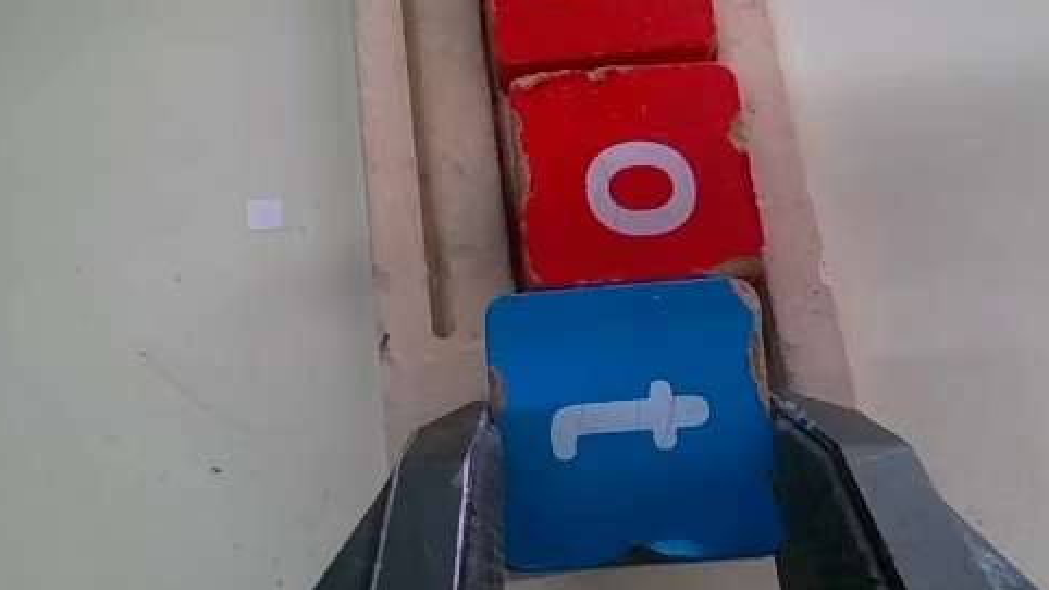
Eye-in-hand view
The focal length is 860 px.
The width across the blue block at (630, 399) works out to 1.1 inches.
